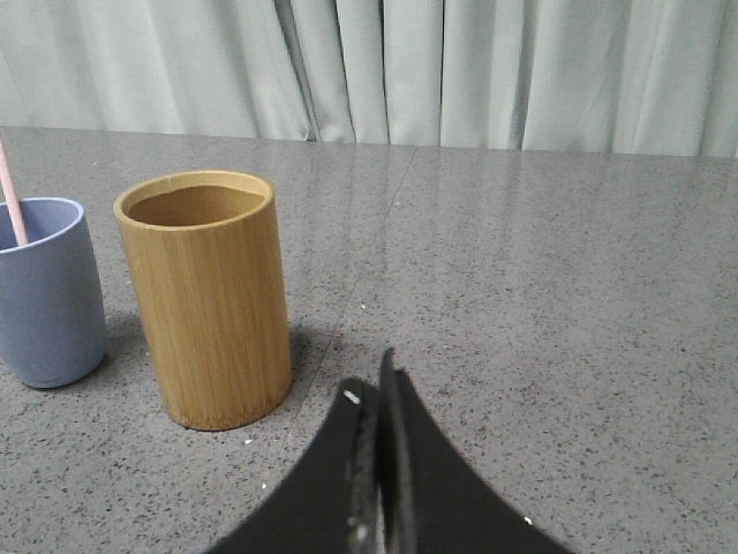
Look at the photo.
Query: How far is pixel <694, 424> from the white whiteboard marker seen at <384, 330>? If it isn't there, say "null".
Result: null
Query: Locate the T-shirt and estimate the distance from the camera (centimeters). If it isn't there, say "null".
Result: null
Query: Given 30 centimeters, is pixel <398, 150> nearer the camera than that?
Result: no
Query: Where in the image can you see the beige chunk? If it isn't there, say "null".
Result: null
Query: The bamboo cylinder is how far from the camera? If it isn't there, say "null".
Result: 28.9 centimeters
